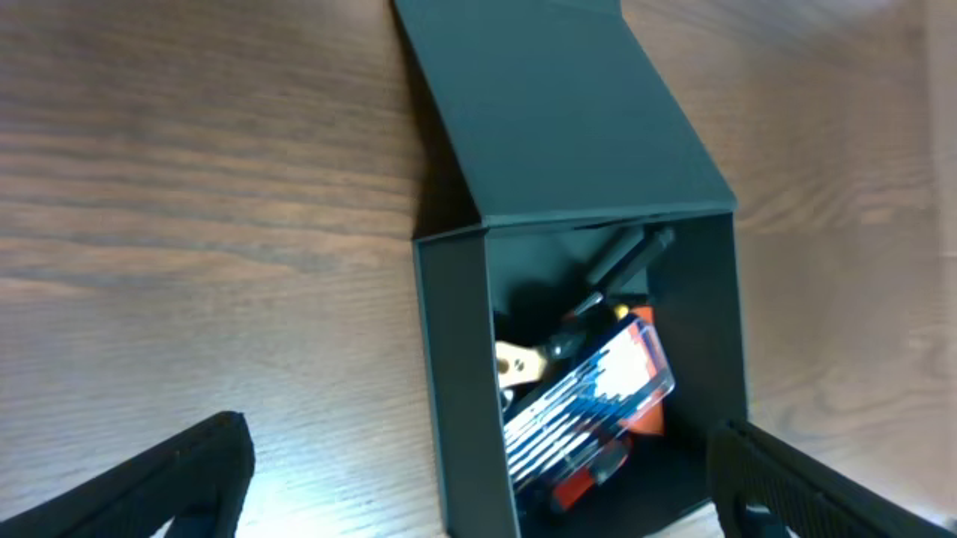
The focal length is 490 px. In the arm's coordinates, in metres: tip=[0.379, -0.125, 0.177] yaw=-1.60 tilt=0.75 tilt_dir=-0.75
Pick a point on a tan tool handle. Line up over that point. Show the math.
Tan tool handle: at (524, 363)
Spot straight below the gripper: (292, 358)
Error right in the picture ≈ 0.119 m
Error up in the picture ≈ -0.005 m
Picture right, in the arm's axes = (cos(yaw), sin(yaw)) = (cos(-1.60), sin(-1.60)) = (-0.029, -1.000)
Picture up, in the arm's axes = (-sin(yaw), cos(yaw)) = (1.000, -0.029)
Move = error right × picture right + error up × picture up = 0.119 × (-0.029, -1.000) + (-0.005) × (1.000, -0.029) = (-0.008, -0.119) m
Target = tip + move = (0.379, -0.125) + (-0.008, -0.119) = (0.371, -0.244) m
Distance to move = √((-0.008)² + (-0.119)²) = 0.119 m
Lined up before the move (within 0.02 m)? 0.119 ≥ 0.02, so no
